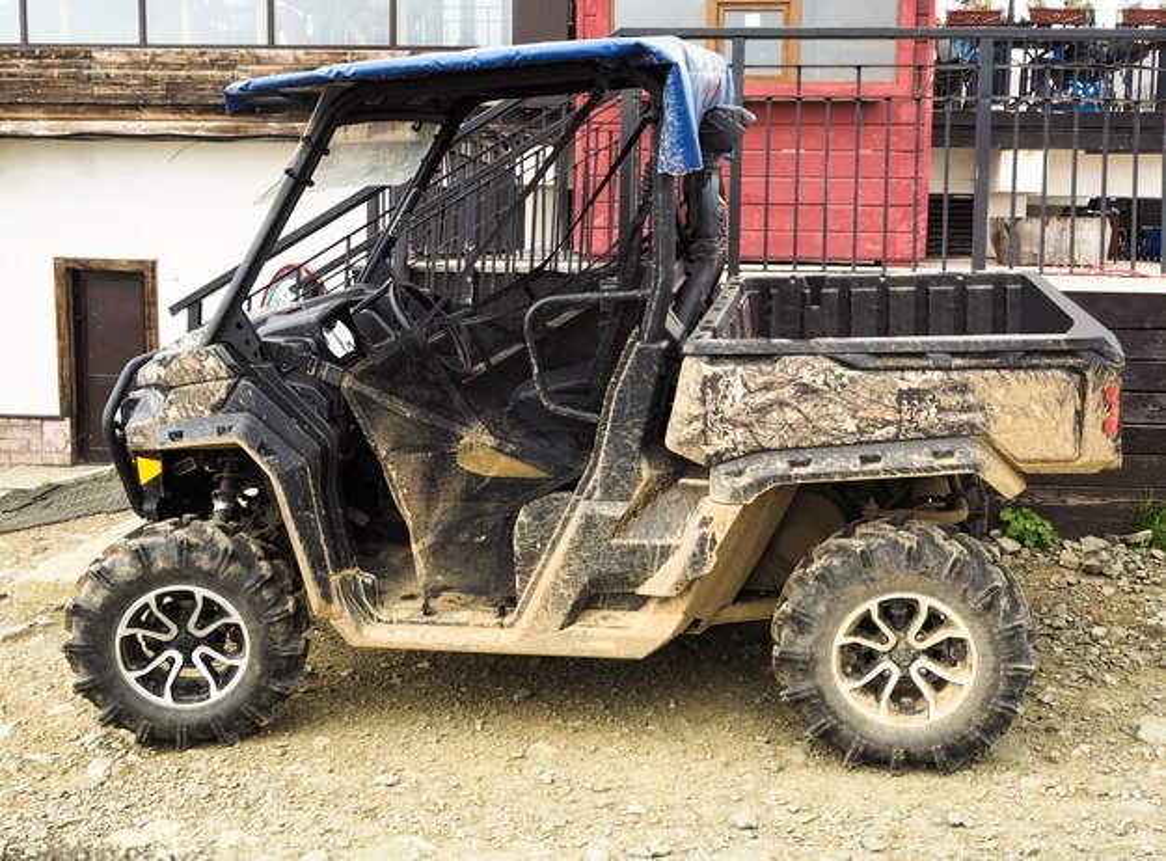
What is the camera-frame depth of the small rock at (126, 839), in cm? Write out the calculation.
Opposite edges: (109, 840), (149, 841)
True size parallel to the image plane ≈ 11.7 cm
Size in pixels = √((149 − 109)² + (841 − 840)²) = 40 px
Focal length ≈ 1540 px
Distance from the camera = focal length × true size / size in pixels = 1540 × 11.7 / 40 = 450.4 cm
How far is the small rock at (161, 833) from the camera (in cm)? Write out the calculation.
Opposite edges: (142, 830), (180, 832)
True size parallel to the image plane ≈ 11.0 cm
Size in pixels = √((180 − 142)² + (832 − 830)²) = 38 px
Distance from the camera = focal length × true size / size in pixels = 1540 × 11.0 / 38 = 445.8 cm
